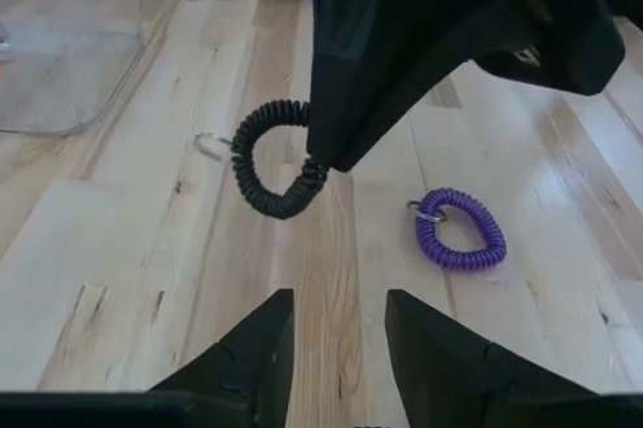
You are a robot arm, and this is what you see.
1. If this image were projected onto a thin translucent screen, which side of the black coil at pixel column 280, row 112 would the purple spring keychain seem to be on, right or left, to someone standing behind the screen?
left
2. If fog creeps into the image from the bottom edge, which of the black coil or the purple spring keychain is swallowed first?
the purple spring keychain
3. From the camera's view, which side of the purple spring keychain faces away from the black coil, right or left, so a sideways reach there won't hit the black coil?
right
4. Reading the image from its top edge downward, does the black coil come before the purple spring keychain?
yes
